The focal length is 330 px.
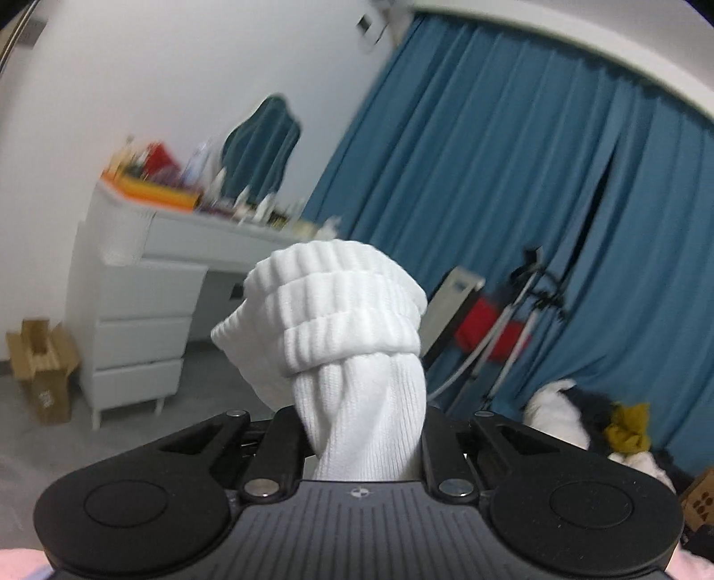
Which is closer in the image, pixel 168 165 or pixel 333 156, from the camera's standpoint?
pixel 168 165

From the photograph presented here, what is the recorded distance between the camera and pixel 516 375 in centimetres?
147.5

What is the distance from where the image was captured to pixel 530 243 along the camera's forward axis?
1470 mm

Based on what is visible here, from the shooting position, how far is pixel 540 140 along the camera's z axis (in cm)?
139.3

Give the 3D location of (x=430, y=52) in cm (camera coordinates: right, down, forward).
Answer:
(42.7, -158.1, 159.7)

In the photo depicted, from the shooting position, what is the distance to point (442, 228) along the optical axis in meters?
1.640

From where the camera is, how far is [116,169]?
835mm

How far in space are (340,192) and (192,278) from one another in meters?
1.128

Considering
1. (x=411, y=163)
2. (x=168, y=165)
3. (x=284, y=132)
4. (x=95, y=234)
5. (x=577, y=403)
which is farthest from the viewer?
(x=411, y=163)

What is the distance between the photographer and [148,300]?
91.5cm

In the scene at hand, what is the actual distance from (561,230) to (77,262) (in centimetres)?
204.5

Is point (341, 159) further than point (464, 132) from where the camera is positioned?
Yes

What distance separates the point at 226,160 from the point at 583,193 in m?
1.666

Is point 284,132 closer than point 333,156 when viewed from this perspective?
Yes

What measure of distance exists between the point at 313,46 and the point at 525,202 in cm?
131.3

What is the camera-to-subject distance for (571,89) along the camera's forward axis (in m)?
1.258

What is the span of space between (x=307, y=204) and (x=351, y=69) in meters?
0.873

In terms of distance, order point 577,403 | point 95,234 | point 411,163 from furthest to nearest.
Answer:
1. point 411,163
2. point 577,403
3. point 95,234

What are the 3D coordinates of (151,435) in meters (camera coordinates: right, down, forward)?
(-0.814, 0.494, 1.037)

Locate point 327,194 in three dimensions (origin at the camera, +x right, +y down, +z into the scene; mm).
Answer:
(-208, -679, 1918)

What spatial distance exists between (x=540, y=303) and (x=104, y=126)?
5.772 ft

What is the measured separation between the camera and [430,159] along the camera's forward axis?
167.8 cm

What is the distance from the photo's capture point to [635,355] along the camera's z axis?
1188 mm
